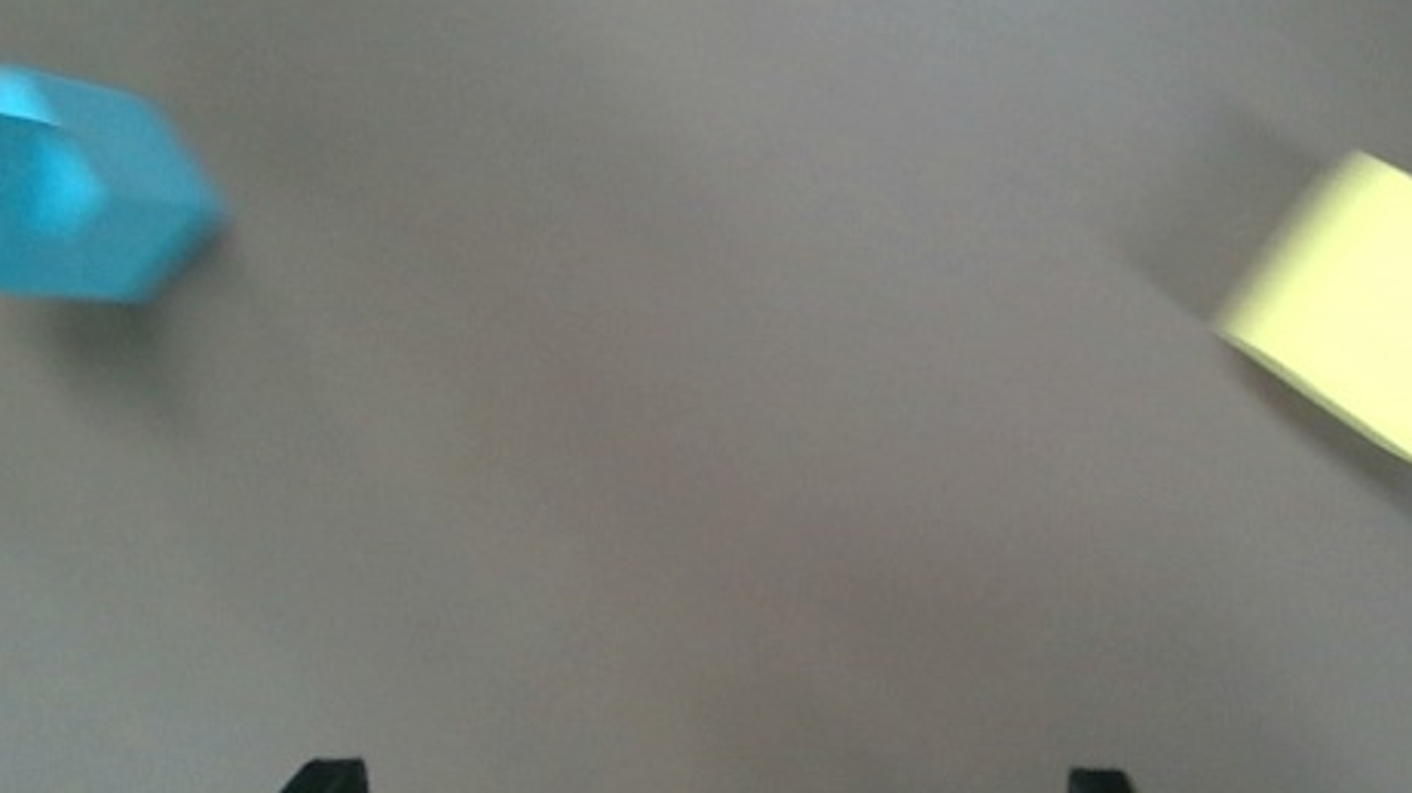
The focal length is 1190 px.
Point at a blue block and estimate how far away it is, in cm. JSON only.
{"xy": [41, 188], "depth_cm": 41.8}
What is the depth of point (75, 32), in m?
0.484
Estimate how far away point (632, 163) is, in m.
0.425
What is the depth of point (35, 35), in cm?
48.9
